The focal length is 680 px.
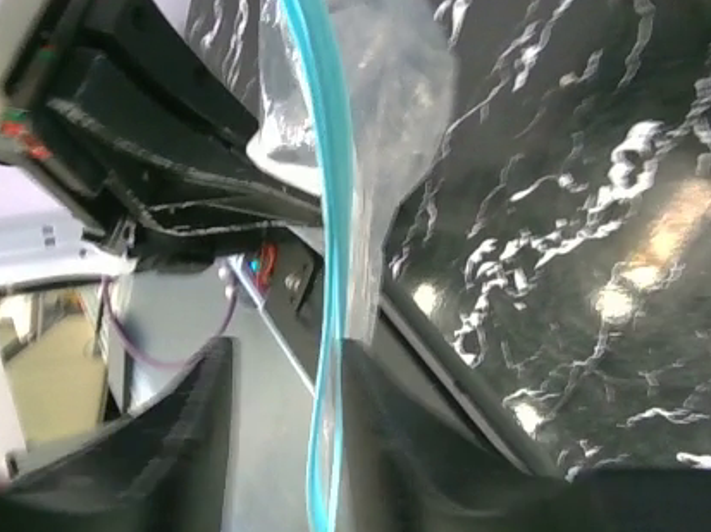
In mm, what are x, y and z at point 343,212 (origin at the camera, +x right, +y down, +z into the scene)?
(-3, -14, 175)

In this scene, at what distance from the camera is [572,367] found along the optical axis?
1.385ft

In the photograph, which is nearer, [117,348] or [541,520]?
[541,520]

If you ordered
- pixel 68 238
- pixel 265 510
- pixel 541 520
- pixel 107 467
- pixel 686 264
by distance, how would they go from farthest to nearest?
1. pixel 265 510
2. pixel 68 238
3. pixel 686 264
4. pixel 107 467
5. pixel 541 520

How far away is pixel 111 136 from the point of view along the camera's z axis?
0.211 m

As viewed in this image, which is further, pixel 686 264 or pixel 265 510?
pixel 265 510

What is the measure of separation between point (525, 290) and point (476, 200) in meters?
0.069

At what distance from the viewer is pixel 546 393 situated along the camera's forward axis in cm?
44.0

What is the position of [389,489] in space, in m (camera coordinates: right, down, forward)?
(0.004, 0.024, 0.072)

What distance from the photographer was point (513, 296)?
449 millimetres

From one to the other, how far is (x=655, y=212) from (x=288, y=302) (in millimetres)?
365

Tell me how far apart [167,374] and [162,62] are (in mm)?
745

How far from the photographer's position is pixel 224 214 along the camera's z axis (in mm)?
280

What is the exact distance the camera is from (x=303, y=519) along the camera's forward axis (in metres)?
0.688

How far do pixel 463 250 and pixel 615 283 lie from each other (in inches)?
4.42

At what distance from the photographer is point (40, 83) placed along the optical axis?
19.9cm

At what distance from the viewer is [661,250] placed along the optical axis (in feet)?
1.214
